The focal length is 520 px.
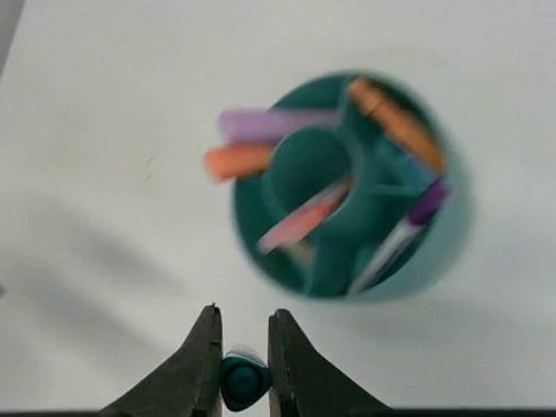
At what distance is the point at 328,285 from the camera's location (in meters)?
0.34

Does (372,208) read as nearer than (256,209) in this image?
Yes

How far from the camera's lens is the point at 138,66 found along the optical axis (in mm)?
593

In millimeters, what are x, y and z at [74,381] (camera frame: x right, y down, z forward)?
(-221, 188, 545)

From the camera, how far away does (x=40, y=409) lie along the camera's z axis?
56.4cm

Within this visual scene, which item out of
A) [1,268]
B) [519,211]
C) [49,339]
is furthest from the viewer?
[1,268]

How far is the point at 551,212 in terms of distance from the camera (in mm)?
351

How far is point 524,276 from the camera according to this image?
0.35 metres

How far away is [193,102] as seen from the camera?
1.761ft

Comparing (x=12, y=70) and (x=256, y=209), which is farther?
(x=12, y=70)

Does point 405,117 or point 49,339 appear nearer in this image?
point 405,117

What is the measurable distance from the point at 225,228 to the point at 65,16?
0.41 meters

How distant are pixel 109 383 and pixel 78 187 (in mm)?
230

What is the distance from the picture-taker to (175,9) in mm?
580

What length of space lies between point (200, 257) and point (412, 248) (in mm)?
236

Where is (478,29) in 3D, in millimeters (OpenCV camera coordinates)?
(149, -133, 403)

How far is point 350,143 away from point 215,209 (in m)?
0.21

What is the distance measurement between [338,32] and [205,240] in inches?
8.69

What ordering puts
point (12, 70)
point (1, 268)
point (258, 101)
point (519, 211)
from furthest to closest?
point (12, 70)
point (1, 268)
point (258, 101)
point (519, 211)

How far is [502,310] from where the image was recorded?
1.155 ft

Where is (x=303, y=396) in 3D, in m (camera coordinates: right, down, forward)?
(0.004, 0.030, 0.083)

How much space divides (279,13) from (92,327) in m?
0.37

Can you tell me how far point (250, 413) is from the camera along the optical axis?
431mm
